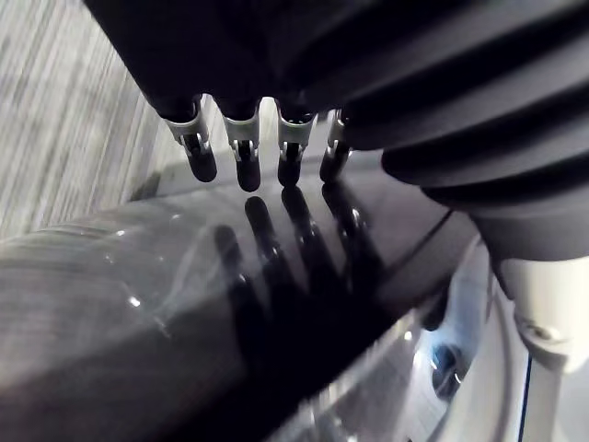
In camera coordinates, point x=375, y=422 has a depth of 17.7 cm.
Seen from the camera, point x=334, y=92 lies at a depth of 7.0 cm.
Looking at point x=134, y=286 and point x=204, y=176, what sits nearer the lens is point x=204, y=176.
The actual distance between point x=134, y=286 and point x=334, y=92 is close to 18.7 cm.
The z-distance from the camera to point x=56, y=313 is 17.4 cm.
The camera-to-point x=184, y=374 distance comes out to 14.6 cm.
